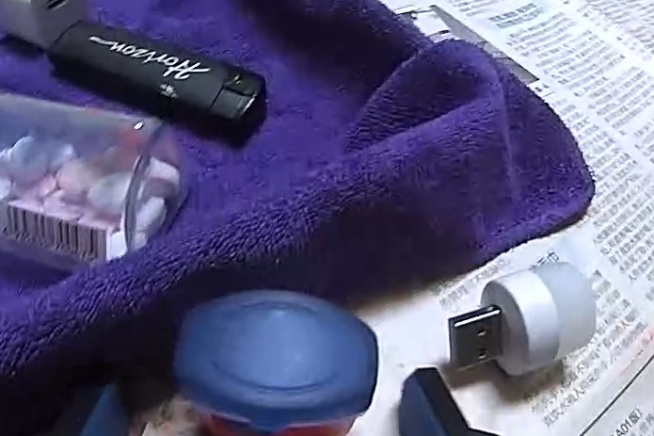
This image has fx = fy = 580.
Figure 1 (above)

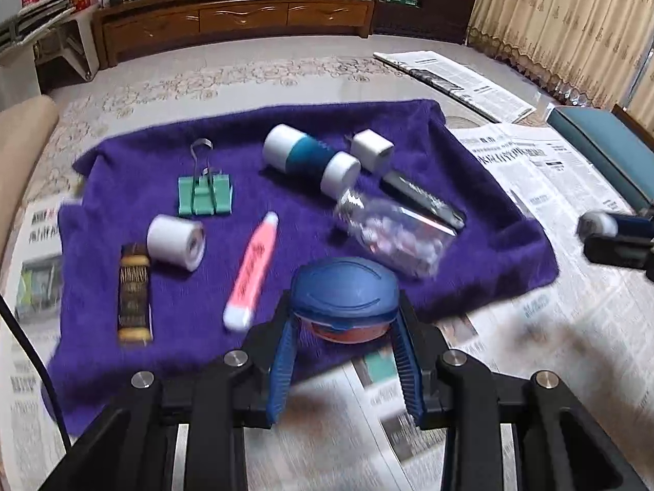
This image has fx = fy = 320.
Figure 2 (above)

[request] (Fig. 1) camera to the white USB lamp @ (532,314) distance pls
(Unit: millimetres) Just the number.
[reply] 113
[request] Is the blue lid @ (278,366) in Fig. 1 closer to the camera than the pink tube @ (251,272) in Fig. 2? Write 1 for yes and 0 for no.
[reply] 1
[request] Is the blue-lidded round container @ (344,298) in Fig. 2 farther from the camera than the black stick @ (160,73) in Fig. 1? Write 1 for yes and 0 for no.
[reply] 0
